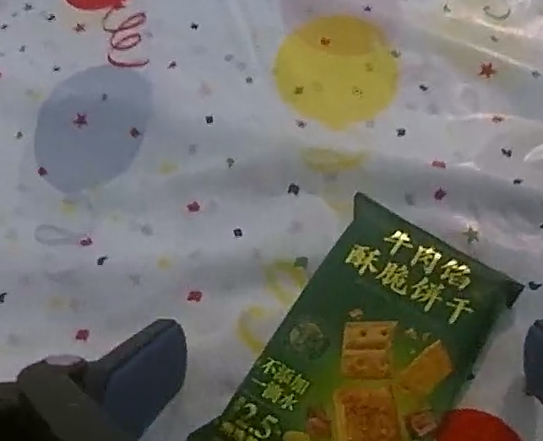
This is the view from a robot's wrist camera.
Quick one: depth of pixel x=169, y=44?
22 centimetres
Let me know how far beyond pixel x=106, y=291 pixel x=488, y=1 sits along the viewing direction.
4 centimetres
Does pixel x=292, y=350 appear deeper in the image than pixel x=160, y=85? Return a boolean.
False
